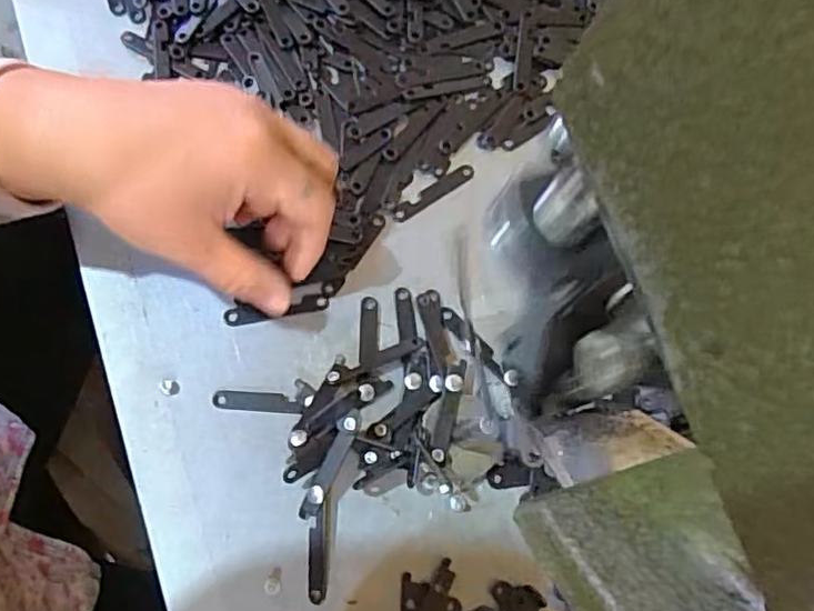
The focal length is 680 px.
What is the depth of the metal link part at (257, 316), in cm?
34.0
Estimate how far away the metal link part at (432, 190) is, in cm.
35.8
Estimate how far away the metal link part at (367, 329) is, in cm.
33.6
